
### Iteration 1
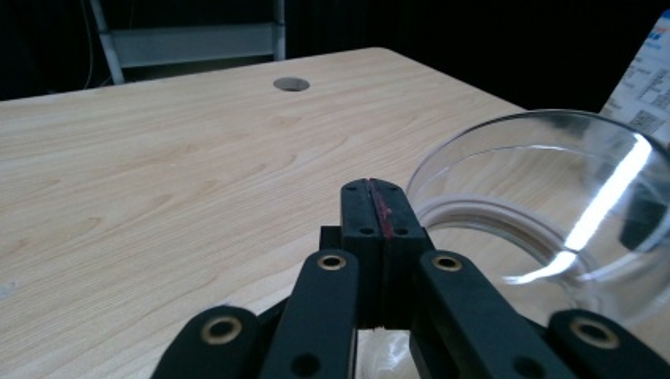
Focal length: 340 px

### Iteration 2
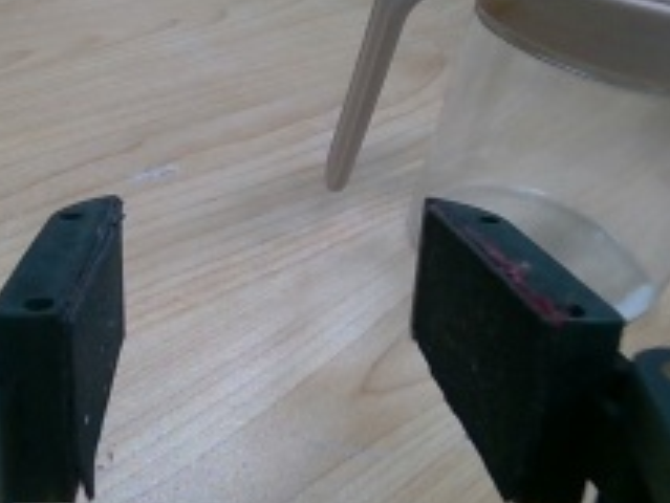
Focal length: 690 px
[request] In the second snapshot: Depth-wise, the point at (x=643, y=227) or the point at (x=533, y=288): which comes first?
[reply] the point at (x=533, y=288)
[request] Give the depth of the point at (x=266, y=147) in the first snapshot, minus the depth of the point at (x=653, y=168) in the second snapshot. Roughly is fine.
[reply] 6 in
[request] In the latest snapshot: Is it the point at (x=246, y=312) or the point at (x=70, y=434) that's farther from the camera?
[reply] the point at (x=246, y=312)
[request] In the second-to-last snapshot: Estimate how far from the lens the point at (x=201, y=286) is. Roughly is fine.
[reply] approx. 8 in
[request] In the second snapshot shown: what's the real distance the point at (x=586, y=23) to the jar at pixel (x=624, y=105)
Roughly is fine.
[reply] approx. 1 in
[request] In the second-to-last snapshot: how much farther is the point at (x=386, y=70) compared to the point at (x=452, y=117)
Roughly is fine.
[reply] approx. 4 in
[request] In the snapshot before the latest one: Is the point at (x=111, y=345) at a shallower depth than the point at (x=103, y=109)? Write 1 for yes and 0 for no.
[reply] 1
